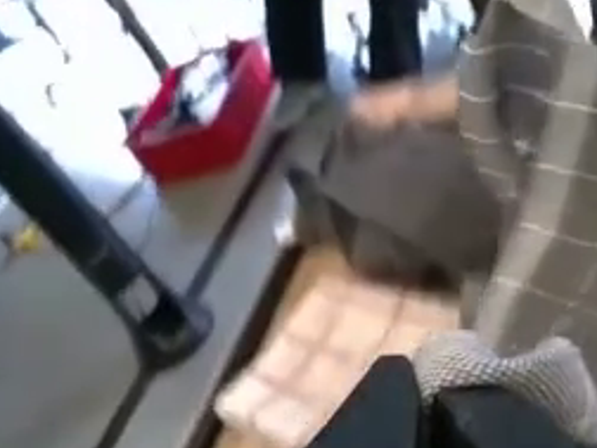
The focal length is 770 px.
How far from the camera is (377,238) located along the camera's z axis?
2.358 ft

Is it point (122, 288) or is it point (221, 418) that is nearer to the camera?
point (221, 418)

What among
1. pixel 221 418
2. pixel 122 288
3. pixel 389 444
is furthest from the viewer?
pixel 122 288

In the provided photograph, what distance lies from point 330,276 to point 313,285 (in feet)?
0.067

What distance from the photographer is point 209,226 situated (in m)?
2.839

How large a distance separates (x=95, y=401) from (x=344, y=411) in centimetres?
241.7

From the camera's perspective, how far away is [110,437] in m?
2.205

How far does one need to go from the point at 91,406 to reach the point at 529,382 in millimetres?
2416

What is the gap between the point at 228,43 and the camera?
11.584 ft

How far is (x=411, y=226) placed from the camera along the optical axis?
0.674 metres

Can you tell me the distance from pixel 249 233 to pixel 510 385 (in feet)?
8.515

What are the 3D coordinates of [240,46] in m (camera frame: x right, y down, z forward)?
(-0.251, -0.777, 3.445)

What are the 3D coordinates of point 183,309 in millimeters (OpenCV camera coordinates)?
(-344, 260, 2327)

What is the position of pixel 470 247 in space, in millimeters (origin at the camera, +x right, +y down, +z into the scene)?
(149, 21, 659)

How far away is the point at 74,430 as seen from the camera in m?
2.310

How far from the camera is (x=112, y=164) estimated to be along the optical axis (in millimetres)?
3632

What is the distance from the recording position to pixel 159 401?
222.0 cm

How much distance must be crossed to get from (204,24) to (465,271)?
3.081 meters

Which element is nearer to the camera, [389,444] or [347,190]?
[389,444]

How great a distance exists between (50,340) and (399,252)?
229.0 cm

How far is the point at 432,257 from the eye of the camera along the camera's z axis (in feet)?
2.182

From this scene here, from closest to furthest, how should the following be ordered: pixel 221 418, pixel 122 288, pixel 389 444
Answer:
pixel 389 444 → pixel 221 418 → pixel 122 288
